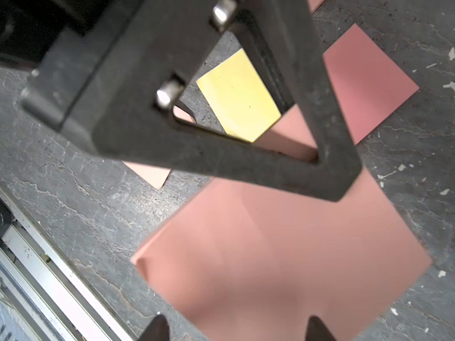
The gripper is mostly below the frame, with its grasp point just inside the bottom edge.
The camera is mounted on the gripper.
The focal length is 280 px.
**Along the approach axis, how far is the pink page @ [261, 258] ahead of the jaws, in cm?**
1.4 centimetres

